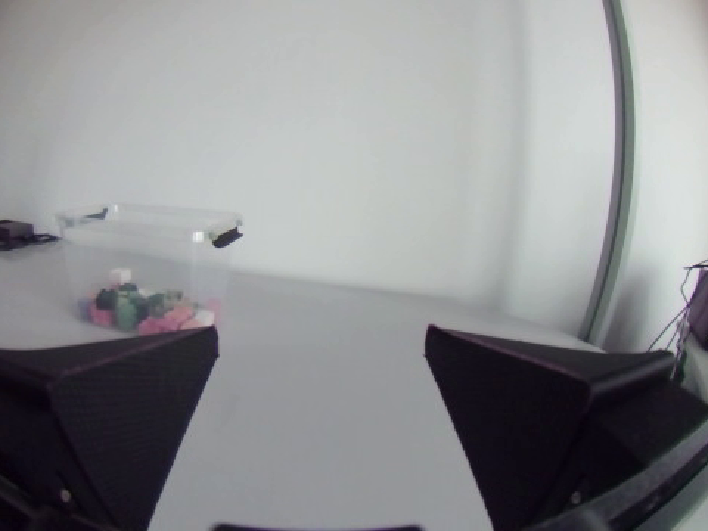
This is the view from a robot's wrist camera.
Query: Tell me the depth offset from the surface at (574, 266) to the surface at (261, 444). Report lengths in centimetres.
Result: -52.5 cm.
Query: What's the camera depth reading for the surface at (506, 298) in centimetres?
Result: 83.6 cm.
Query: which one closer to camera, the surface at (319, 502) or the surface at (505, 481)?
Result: The surface at (505, 481).
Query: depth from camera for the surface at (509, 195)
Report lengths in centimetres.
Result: 76.8 cm.
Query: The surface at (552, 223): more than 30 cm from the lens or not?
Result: Yes.
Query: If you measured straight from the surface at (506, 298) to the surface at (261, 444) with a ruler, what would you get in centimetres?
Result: 74.6 cm.
